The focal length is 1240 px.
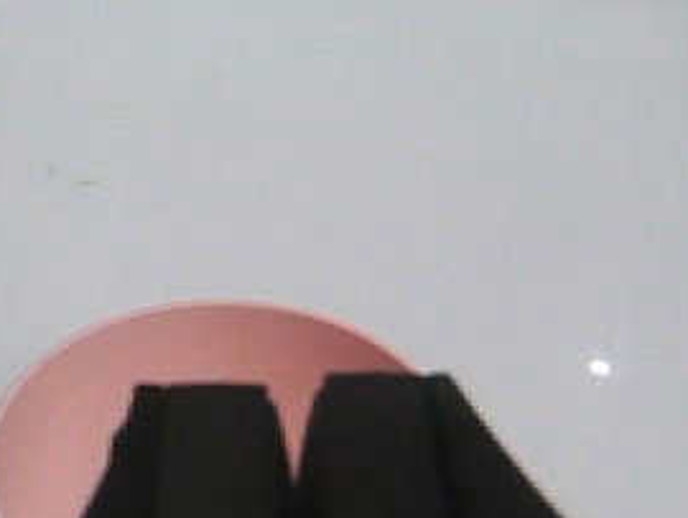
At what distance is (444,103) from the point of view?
0.691 meters

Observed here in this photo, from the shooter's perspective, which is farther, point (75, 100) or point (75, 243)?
point (75, 100)

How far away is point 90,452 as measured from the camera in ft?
1.325

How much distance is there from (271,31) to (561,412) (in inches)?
14.46

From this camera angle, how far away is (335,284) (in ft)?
1.760

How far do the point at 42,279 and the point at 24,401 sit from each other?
15.2 cm

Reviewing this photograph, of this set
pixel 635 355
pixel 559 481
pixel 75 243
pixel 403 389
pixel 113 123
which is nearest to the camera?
pixel 403 389

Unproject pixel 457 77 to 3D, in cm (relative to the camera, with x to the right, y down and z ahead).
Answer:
(6.6, -10.5, 72.1)

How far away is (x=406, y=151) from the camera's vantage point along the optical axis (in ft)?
2.108

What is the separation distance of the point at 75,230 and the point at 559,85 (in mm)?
307

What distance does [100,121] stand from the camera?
647mm

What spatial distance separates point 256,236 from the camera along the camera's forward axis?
0.565 meters

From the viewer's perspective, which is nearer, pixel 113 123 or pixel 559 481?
pixel 559 481

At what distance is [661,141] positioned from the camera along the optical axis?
669mm

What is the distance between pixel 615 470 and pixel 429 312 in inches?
4.14

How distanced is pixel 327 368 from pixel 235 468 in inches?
12.49

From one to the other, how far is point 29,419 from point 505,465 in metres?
0.300

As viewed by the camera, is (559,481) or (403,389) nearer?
(403,389)

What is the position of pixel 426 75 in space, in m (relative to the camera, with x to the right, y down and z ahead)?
(0.048, -0.107, 0.722)

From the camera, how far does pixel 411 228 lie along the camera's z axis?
578 millimetres

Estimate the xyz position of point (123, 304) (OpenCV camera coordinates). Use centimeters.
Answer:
(-9.1, 1.9, 51.3)

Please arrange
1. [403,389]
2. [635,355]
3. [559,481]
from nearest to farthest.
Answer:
[403,389]
[559,481]
[635,355]

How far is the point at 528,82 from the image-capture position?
0.721m
